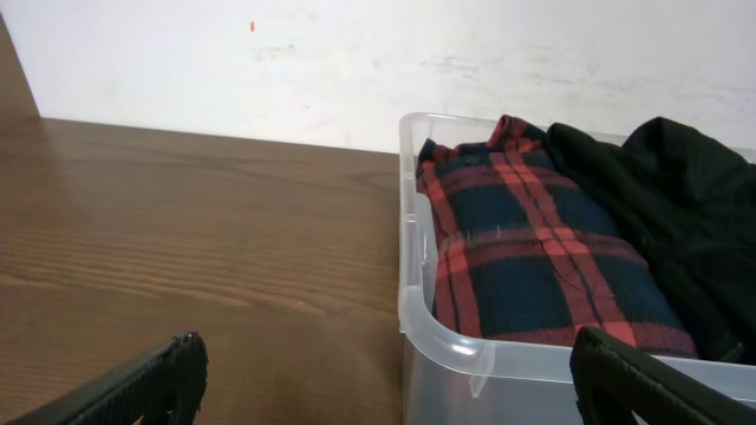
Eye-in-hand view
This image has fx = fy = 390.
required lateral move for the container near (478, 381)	right
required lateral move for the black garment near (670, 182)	right
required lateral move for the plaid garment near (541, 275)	right
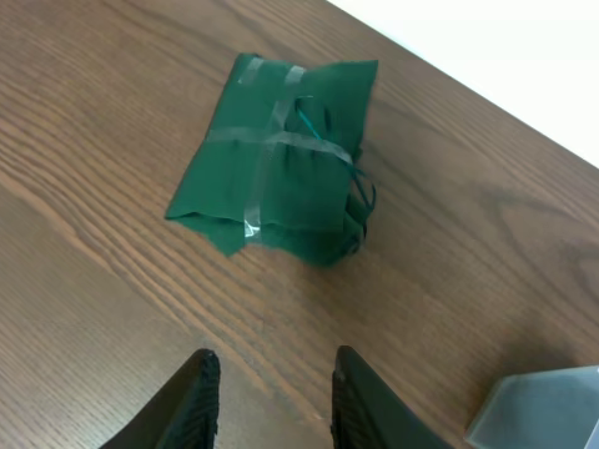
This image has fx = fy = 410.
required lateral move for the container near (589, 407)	right
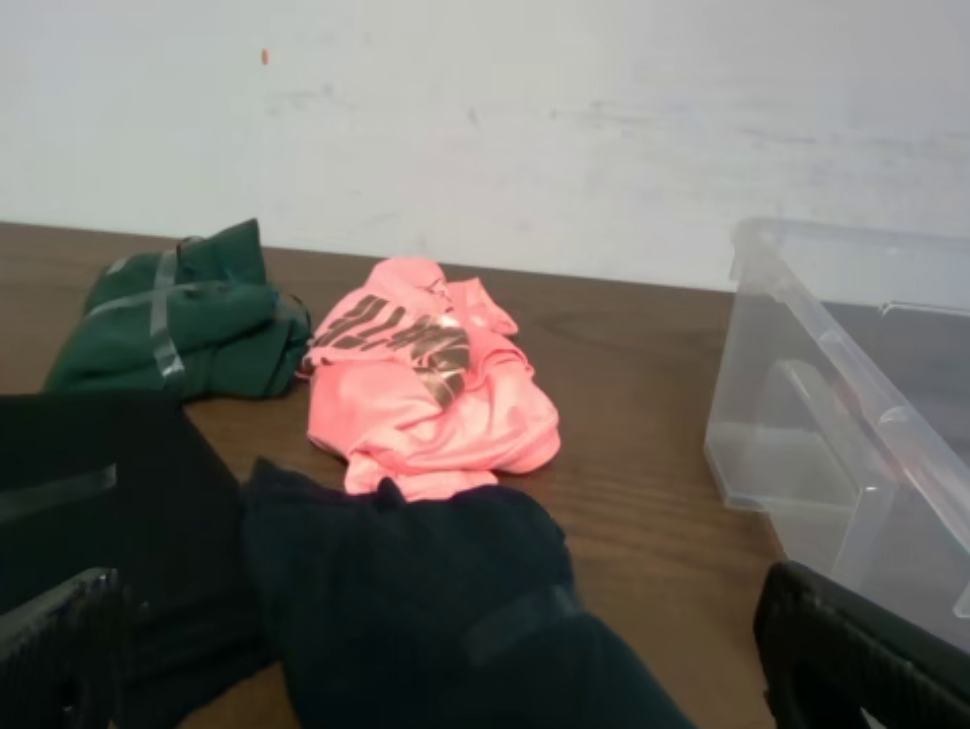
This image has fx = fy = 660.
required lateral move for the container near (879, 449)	right
